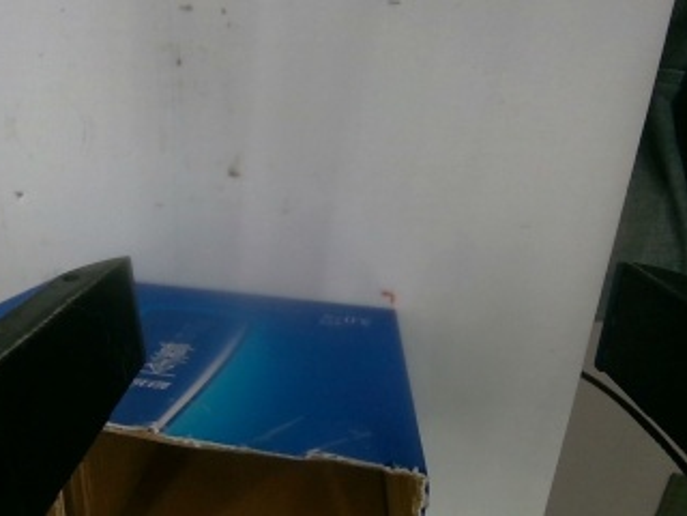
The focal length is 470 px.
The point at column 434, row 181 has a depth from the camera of 303 millimeters.
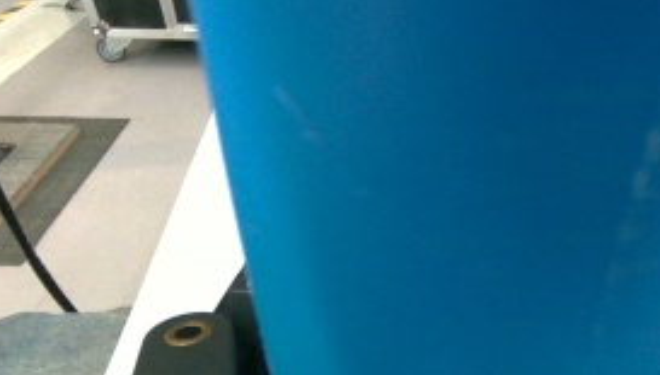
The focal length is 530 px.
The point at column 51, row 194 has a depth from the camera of 1333 millimeters.
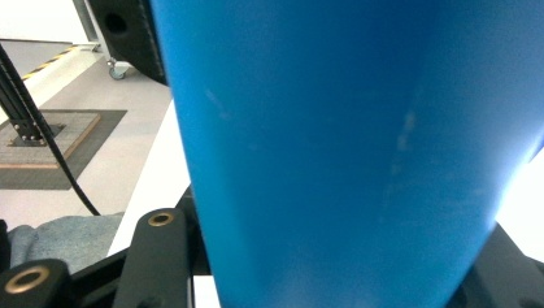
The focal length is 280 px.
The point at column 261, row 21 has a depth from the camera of 34 millimeters.
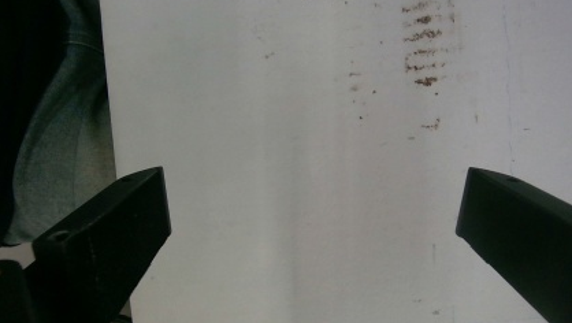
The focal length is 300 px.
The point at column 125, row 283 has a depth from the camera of 74 millimeters.
